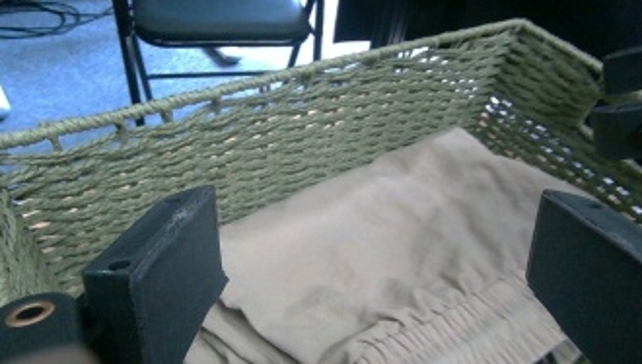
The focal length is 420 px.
1. Find the distance between pixel (279,291) and the camera.
A. 24.8 cm B. 17.1 cm C. 52.2 cm D. 36.0 cm
A. 24.8 cm
2. How much distance lies between pixel (460,205) and the cloth near (382,259), point to point?
A. 14.4 cm B. 27.5 cm C. 7.5 cm
C. 7.5 cm
3. How far is pixel (403,205) from pixel (57,76)?
A. 43.7 cm B. 80.7 cm C. 148.8 cm
C. 148.8 cm
4. I'd like to know how much farther the cloth near (382,259) is than pixel (57,145) from where the camera is.
A. 5.8 cm B. 8.8 cm
B. 8.8 cm
5. How far is pixel (432,143) from where the picture was taken?
A. 34.3 cm B. 64.1 cm
A. 34.3 cm
